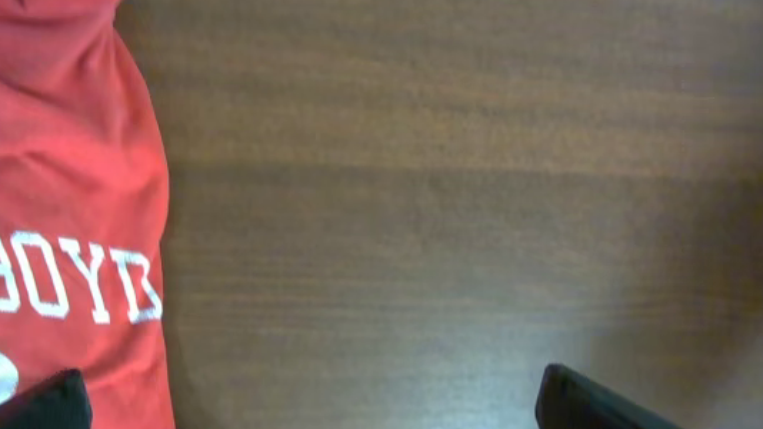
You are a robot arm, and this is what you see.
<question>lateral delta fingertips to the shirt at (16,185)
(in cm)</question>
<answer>Left 14.1 centimeters</answer>
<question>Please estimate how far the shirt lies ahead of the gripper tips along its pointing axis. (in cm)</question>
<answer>13.2 centimeters</answer>
